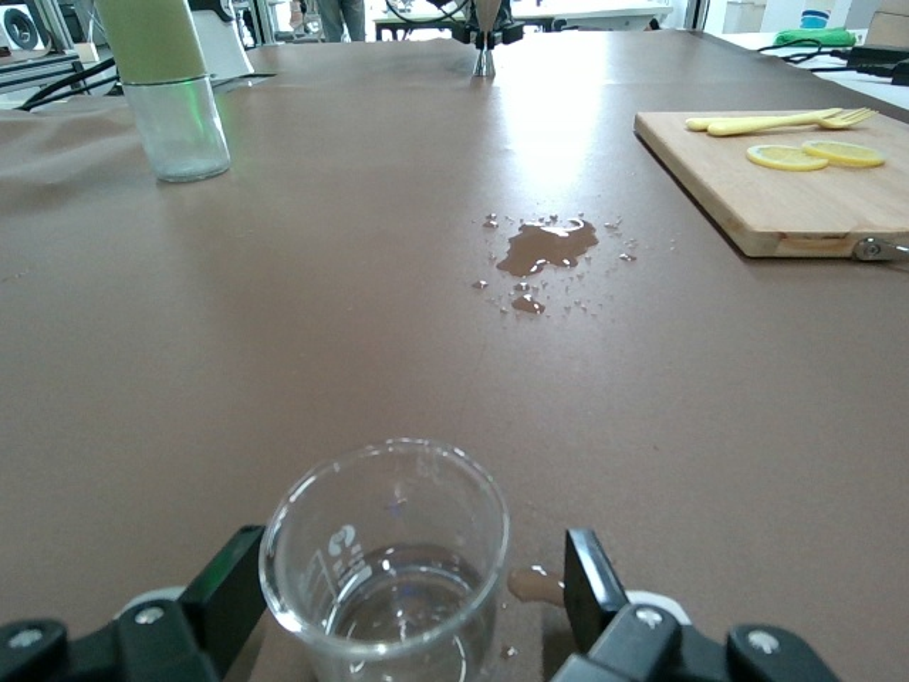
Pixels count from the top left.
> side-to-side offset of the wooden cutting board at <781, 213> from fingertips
right by 215 mm
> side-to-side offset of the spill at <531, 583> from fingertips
right by 32 mm
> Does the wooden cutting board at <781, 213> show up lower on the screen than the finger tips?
no
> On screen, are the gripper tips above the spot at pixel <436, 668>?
yes
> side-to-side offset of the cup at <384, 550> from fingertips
left by 11 mm
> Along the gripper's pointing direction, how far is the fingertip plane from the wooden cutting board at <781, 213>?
approx. 190 mm
